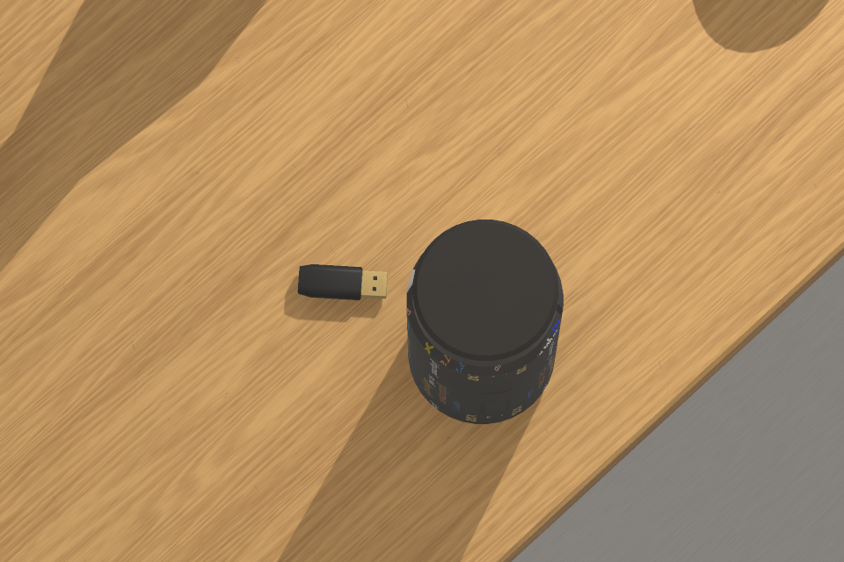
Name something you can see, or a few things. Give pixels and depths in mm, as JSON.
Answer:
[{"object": "jar", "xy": [483, 321], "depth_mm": 1465}]

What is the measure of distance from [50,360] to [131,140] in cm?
11.4

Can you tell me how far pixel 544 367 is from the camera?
60.02 inches

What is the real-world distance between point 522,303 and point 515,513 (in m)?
0.147

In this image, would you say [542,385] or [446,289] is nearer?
[446,289]

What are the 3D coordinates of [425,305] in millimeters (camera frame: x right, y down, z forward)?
(1, 10, 1467)

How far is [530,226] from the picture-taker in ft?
5.281

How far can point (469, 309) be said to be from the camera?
57.72 inches

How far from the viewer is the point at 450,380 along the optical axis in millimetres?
1504

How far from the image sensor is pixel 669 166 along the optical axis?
1.617 m

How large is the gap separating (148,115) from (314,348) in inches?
5.53

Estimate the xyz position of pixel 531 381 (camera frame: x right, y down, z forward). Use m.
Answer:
(0.049, 0.045, 1.525)

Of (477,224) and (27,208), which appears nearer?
(477,224)

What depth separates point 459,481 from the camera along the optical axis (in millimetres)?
1580

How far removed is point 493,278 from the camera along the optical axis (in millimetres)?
1469

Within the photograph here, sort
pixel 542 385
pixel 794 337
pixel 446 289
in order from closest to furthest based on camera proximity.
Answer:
pixel 446 289, pixel 542 385, pixel 794 337

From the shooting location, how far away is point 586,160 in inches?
63.68

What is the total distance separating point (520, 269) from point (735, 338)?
0.548 feet
